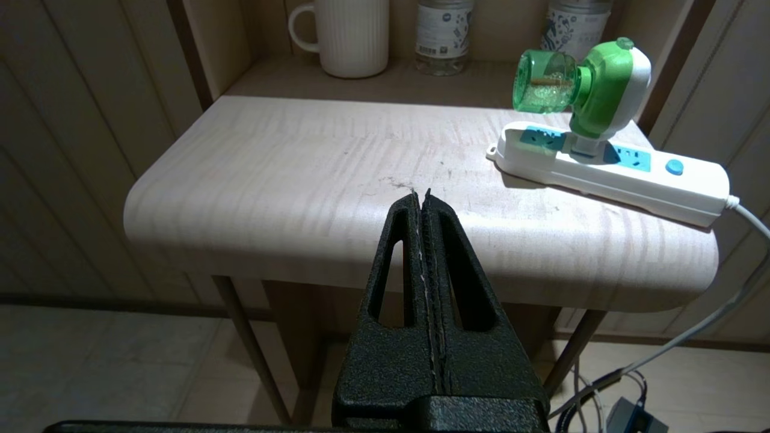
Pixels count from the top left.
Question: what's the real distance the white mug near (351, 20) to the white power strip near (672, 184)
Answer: 37.2 cm

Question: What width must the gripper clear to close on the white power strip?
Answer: 4.8 cm

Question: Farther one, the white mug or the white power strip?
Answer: The white mug

